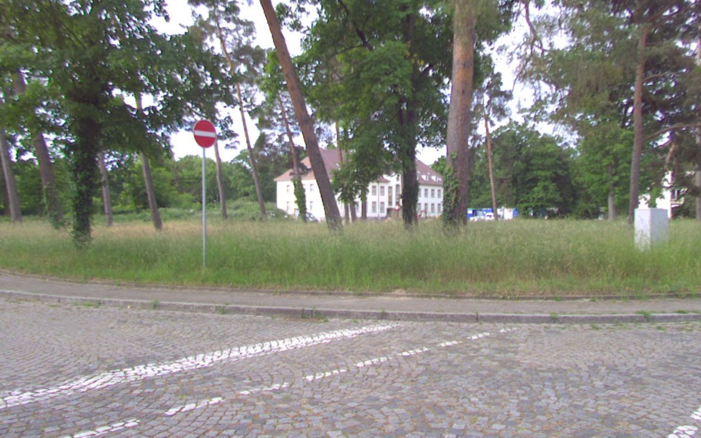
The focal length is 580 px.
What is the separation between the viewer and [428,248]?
11895 millimetres

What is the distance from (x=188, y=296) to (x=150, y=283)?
143 centimetres

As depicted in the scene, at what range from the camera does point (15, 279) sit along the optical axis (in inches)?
548

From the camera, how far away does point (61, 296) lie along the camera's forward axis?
10993 millimetres

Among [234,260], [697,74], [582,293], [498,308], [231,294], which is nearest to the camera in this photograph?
[498,308]

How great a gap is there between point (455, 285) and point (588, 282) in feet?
8.24

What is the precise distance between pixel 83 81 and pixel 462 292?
10.5m

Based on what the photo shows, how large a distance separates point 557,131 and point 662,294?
189 inches

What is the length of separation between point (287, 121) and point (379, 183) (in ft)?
146

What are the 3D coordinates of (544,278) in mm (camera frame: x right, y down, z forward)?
(3643, 1085, 10808)

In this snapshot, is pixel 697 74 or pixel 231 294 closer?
pixel 231 294

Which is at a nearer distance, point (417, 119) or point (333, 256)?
point (333, 256)

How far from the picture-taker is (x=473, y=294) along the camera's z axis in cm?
1016

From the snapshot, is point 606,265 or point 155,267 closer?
point 606,265

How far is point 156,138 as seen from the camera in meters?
17.4

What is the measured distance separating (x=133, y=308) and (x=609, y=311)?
784 centimetres

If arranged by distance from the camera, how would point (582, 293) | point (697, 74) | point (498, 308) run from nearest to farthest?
1. point (498, 308)
2. point (582, 293)
3. point (697, 74)

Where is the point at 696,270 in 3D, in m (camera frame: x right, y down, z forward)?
(6.81, 0.97, 11.24)

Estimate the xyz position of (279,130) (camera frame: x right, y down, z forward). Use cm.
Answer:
(-803, -977, 6570)

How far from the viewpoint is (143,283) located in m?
11.8

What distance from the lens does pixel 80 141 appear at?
15.1 m

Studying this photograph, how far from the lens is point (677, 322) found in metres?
8.78

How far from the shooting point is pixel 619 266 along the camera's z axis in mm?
10799
